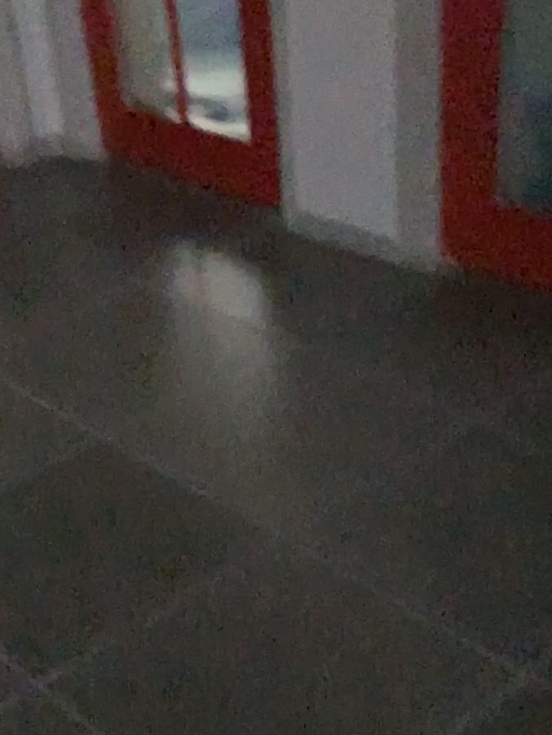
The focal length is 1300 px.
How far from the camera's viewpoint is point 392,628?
260 cm

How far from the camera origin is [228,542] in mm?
2893

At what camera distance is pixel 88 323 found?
3934 mm

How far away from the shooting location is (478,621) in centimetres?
260

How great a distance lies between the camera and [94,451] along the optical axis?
3272 millimetres

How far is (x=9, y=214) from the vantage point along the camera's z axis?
4.84m

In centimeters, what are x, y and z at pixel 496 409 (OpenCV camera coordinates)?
(56, 11, 331)

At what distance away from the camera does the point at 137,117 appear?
5.06 metres

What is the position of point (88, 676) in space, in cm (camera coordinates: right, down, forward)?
(-37, 61, 254)

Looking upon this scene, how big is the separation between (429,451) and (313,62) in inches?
61.6

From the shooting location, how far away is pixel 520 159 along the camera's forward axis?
399 cm

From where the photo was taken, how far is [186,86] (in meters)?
4.85

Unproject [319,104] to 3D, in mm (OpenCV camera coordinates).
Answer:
(137, -829, 4228)
